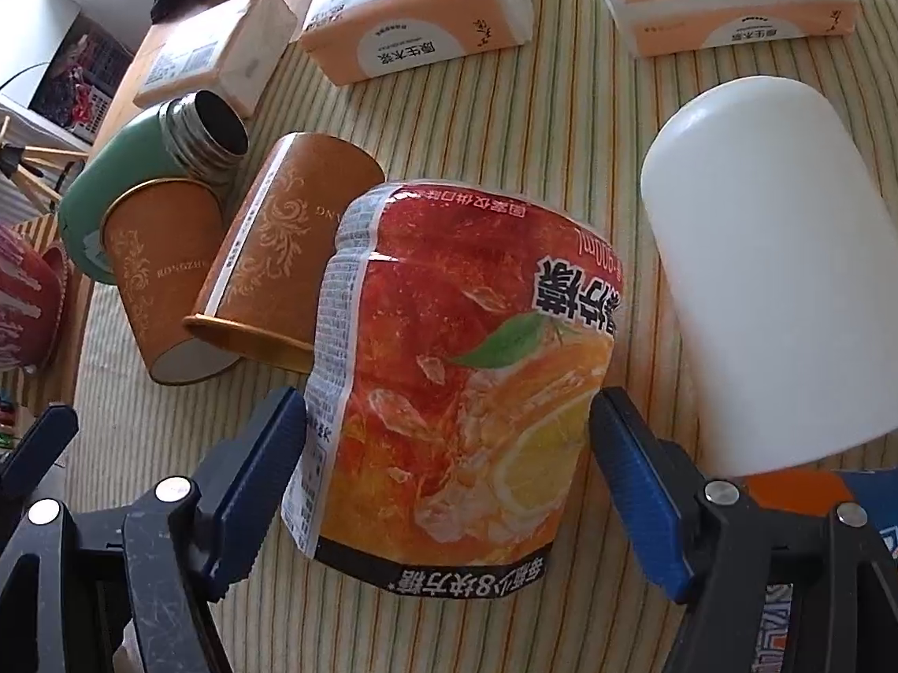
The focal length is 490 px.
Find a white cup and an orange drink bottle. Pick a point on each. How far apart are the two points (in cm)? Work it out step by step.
White cup: at (790, 286), depth ≈ 8.8 cm
Orange drink bottle: at (467, 388), depth ≈ 10.0 cm
Difference across the image ≈ 7.4 cm
Depth difference = 10.0 - 8.8 = 1.2 cm
Distance = √(difference across the image² + depth difference²) = √(7.4² + 1.2²) = 7.5 cm
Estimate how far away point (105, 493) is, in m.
0.246
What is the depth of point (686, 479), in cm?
7.8
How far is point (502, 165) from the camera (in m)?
0.204
